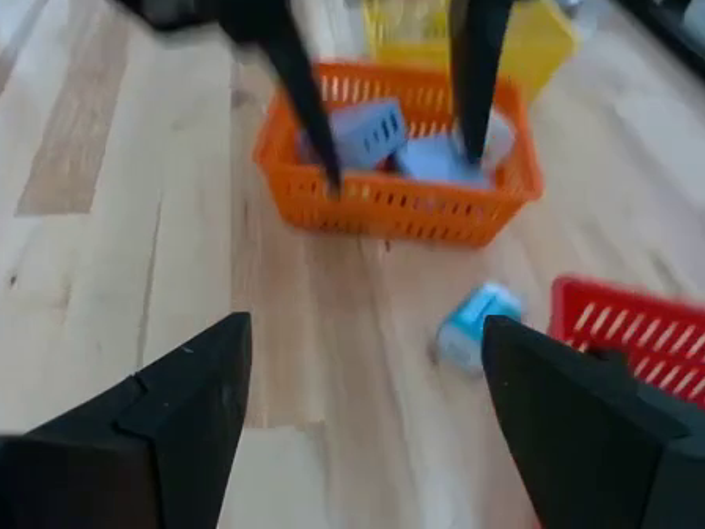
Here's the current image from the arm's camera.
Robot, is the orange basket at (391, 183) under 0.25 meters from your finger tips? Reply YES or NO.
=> YES
